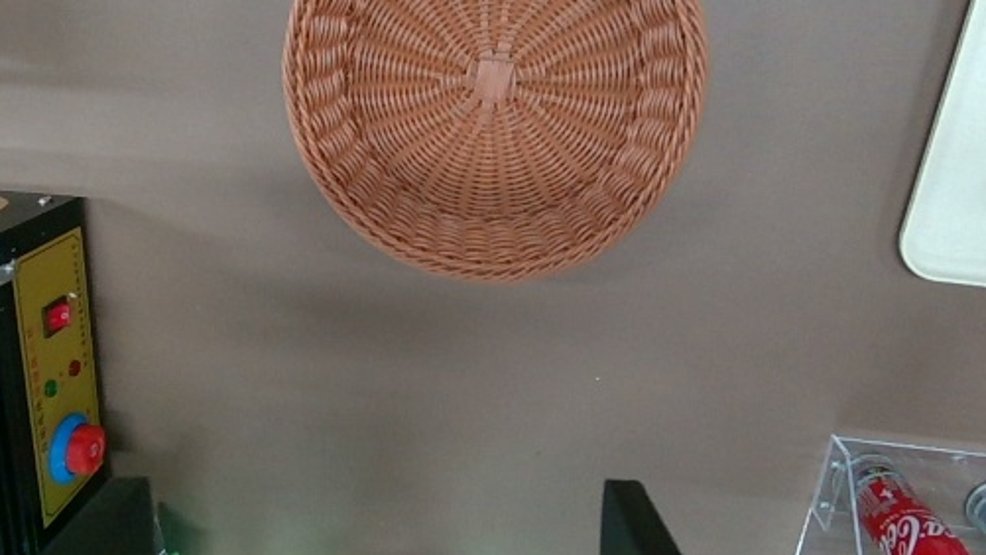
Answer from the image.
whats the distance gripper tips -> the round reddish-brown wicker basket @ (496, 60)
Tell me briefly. I'd put it at 44.8 cm.
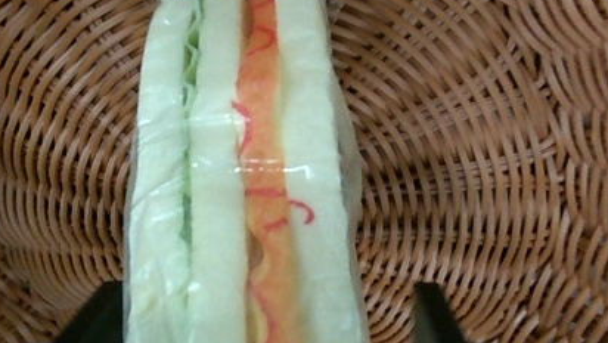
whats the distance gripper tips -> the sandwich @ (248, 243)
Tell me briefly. I'd put it at 4.9 cm.
